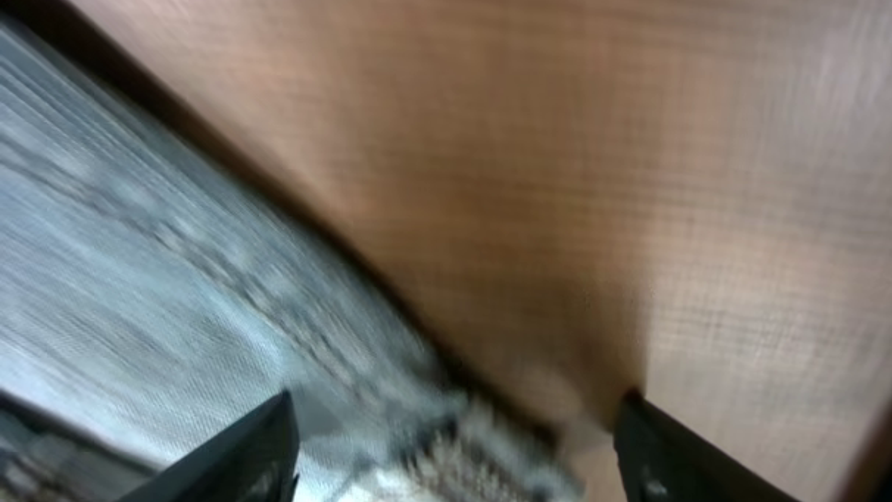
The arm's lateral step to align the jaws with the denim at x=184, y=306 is 51 millimeters to the left.
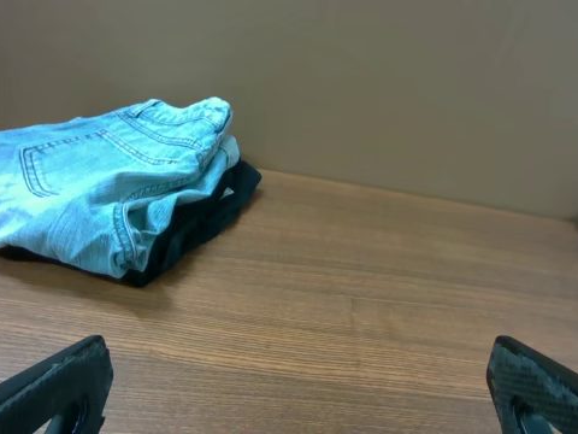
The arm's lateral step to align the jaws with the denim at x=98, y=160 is 228 millimeters to the left.
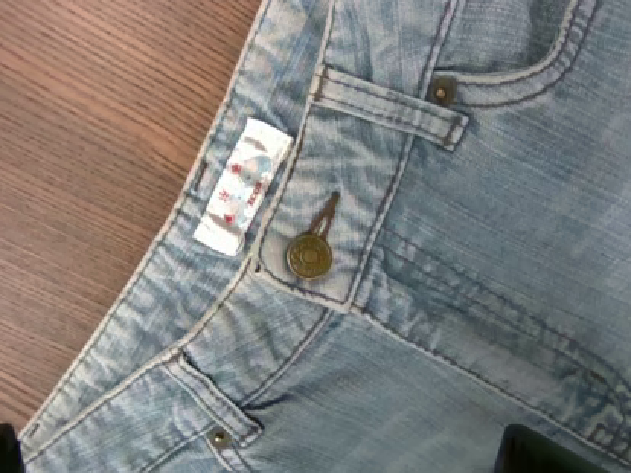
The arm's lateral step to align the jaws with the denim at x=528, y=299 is 111 millimeters to the right.
